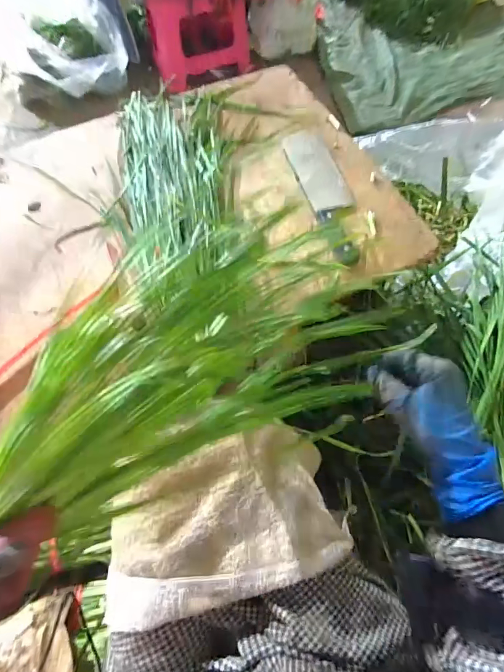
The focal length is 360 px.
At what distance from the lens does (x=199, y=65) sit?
4.091ft

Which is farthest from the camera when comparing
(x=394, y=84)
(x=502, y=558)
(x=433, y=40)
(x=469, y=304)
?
(x=433, y=40)

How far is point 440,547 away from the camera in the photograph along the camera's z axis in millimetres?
290

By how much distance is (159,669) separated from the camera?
342 millimetres

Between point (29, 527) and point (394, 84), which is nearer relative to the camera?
point (29, 527)

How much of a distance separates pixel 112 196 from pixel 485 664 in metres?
0.68

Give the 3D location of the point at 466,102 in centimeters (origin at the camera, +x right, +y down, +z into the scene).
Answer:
(69.1, -75.2, 115.9)

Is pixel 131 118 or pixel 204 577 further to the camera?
pixel 131 118

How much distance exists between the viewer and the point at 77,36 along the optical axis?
1.25 metres

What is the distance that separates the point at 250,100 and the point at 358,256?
38.4 centimetres

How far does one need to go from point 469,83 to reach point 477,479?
57.43 inches

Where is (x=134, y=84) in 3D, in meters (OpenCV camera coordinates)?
(-0.451, -0.962, 1.373)

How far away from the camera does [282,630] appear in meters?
0.34

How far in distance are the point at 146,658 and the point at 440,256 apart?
76.8cm

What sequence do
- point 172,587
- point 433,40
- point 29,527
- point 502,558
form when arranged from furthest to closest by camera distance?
point 433,40, point 172,587, point 502,558, point 29,527

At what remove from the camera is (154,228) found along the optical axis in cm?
49.9

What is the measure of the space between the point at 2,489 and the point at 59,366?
0.264ft

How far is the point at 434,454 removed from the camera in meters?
0.30

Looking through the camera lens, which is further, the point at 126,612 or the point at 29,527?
the point at 126,612

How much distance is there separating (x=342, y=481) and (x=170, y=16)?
1.42 metres

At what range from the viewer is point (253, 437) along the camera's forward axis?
15.85 inches

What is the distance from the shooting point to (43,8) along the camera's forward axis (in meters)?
1.22

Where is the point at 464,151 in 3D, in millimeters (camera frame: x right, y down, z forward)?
(427, -370, 721)
